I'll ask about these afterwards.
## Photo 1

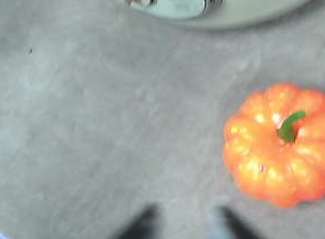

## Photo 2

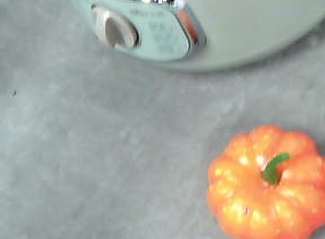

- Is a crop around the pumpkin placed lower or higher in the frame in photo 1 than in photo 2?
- Higher.
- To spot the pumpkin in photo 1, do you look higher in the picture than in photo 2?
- Yes.
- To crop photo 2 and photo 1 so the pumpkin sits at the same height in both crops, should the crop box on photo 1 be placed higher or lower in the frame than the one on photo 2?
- Higher.
